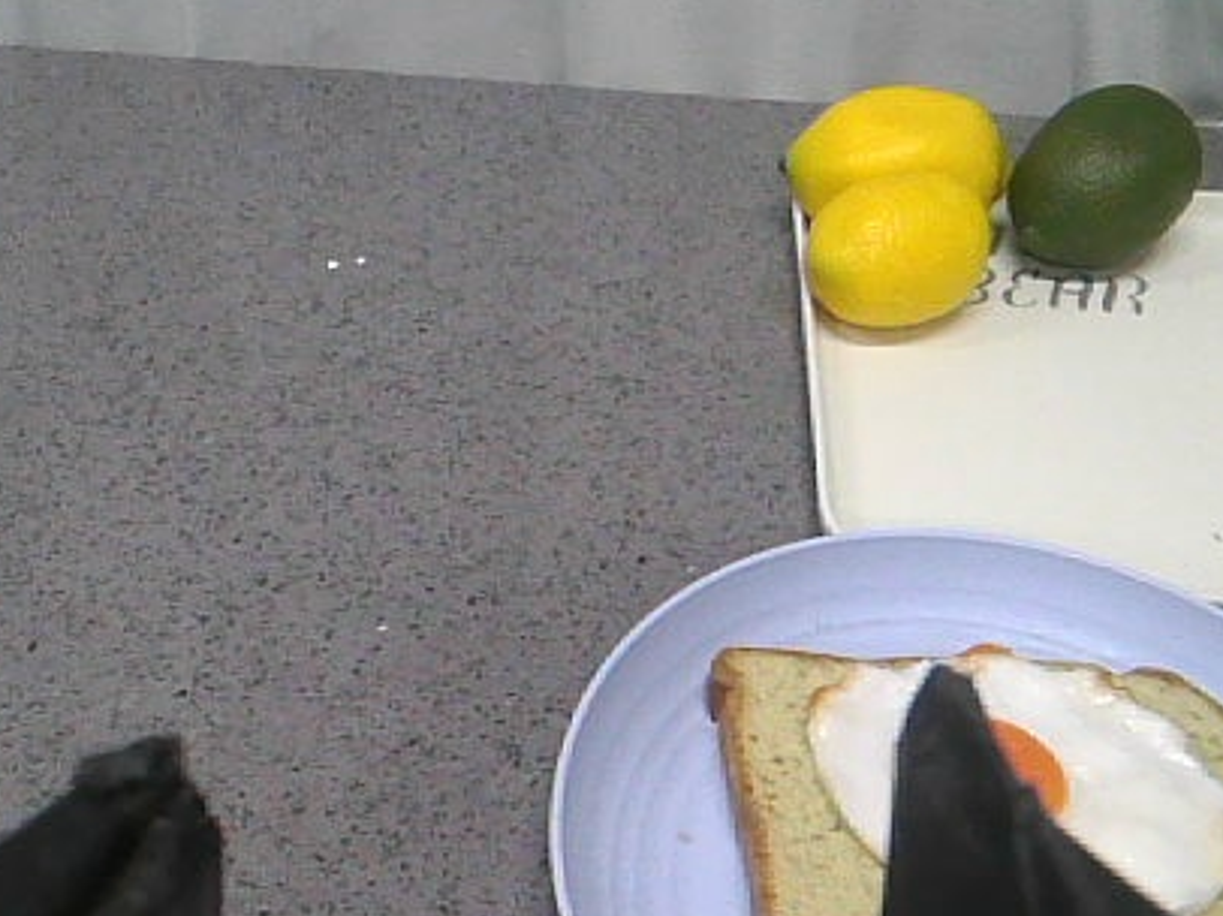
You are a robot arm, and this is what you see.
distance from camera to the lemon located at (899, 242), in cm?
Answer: about 53.8 cm
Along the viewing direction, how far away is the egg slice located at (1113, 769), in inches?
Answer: about 14.5 in
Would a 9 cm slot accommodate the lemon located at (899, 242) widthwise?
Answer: yes
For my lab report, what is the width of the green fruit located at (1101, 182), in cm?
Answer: about 7.9 cm
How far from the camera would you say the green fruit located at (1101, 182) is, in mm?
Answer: about 572 mm
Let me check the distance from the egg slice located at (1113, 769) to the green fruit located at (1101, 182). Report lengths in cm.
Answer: about 28.9 cm
